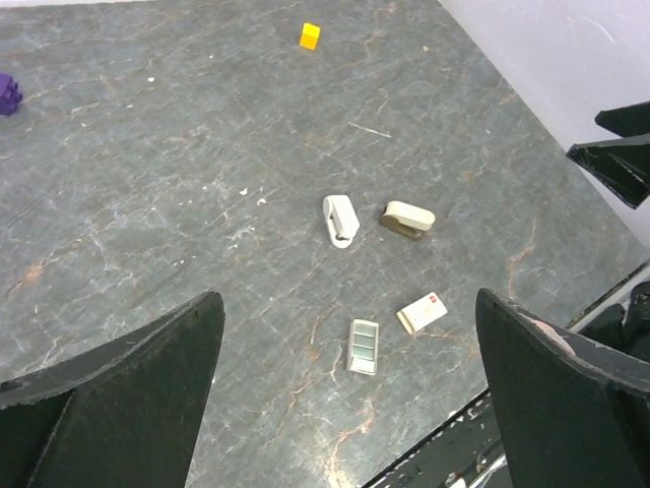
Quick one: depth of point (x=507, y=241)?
Roughly 63.5 centimetres from the viewpoint.
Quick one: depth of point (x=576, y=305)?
Roughly 61.6 centimetres from the viewpoint.
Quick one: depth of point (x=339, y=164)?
Roughly 61.2 centimetres from the viewpoint.
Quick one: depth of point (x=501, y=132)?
Roughly 75.6 centimetres from the viewpoint.
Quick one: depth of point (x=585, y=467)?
Roughly 7.7 centimetres from the viewpoint.
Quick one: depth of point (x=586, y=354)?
Roughly 8.6 centimetres from the viewpoint.
